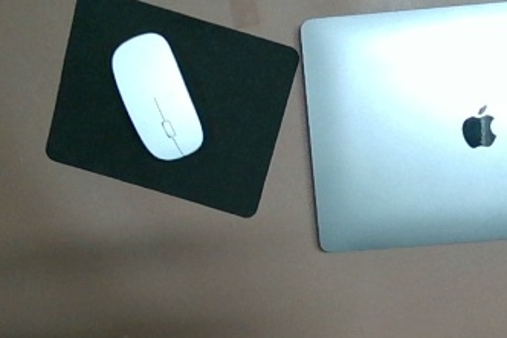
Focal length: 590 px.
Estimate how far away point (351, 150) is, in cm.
54.3
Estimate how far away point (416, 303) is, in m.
0.576
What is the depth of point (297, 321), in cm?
58.3
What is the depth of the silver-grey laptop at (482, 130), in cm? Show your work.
True span: about 21.0 cm
Endpoints: (472, 6), (492, 239)
Apparent span = sqrt((492 - 472)^2 + (239 - 6)^2) = 234 px
Depth = focal length * true span / apparent span = 590 * 21.0 / 234 = 52.9 cm
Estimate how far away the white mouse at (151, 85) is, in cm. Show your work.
True span: about 11.1 cm
Endpoints: (133, 39), (180, 158)
Apparent span = sqrt((180 - 133)^2 + (158 - 39)^2) = 128 px
Depth = focal length * true span / apparent span = 590 * 11.1 / 128 = 51.2 cm
